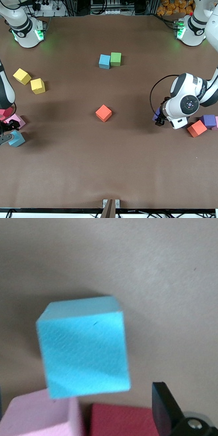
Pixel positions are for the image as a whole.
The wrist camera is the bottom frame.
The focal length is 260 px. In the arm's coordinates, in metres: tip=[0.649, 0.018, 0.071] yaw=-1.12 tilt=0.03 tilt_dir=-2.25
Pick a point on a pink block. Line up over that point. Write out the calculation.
Pink block: at (40, 425)
Where the gripper would land: (78, 375)
Offset right in the picture ≈ -0.028 m
Offset up in the picture ≈ -0.040 m
Picture right, in the arm's axes = (cos(yaw), sin(yaw)) = (cos(-1.12), sin(-1.12)) = (0.436, -0.900)
Picture up, in the arm's axes = (-sin(yaw), cos(yaw)) = (0.900, 0.436)
Move = offset right × picture right + offset up × picture up = -0.028 × (0.436, -0.900) + (-0.040) × (0.900, 0.436) = (-0.048, 0.008) m
New position = tip + move = (0.649, 0.018) + (-0.048, 0.008) = (0.601, 0.026) m
Distance to move = √((-0.048)² + 0.008²) = 0.049 m
Lined up to begin with (within 0.02 m)? 0.049 ≥ 0.02, so no
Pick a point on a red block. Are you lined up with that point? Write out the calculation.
Red block: at (122, 428)
Where the gripper would land: (78, 375)
Offset right in the picture ≈ 0.037 m
Offset up in the picture ≈ -0.064 m
Picture right, in the arm's axes = (cos(yaw), sin(yaw)) = (cos(-1.12), sin(-1.12)) = (0.436, -0.900)
Picture up, in the arm's axes = (-sin(yaw), cos(yaw)) = (0.900, 0.436)
Move = offset right × picture right + offset up × picture up = 0.037 × (0.436, -0.900) + (-0.064) × (0.900, 0.436) = (-0.041, -0.061) m
New position = tip + move = (0.649, 0.018) + (-0.041, -0.061) = (0.608, -0.043) m
Distance to move = √((-0.041)² + (-0.061)²) = 0.073 m
Lined up (within 0.02 m)? 0.073 ≥ 0.02, so no
